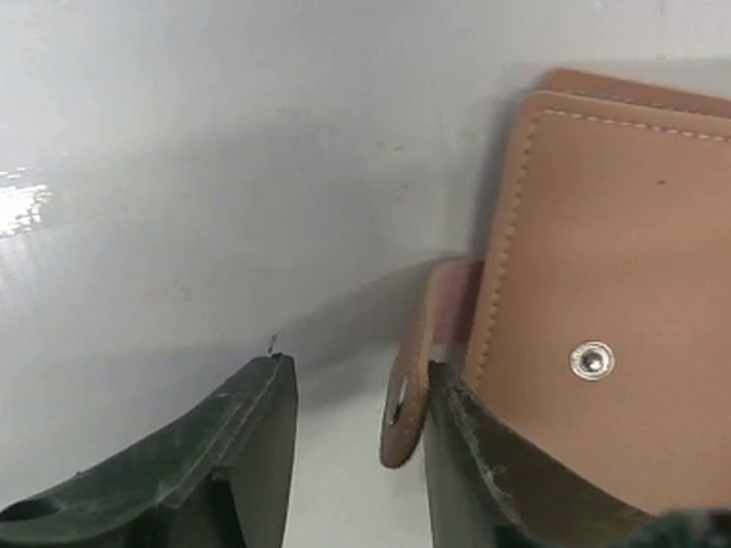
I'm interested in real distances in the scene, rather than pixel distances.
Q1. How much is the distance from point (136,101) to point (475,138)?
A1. About 6.5cm.

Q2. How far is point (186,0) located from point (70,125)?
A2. About 3.0cm.

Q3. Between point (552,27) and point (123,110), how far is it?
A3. About 8.2cm.

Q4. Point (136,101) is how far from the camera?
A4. About 13.3cm.

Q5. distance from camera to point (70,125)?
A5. About 13.2cm.

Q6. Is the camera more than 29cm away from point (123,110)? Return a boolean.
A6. False

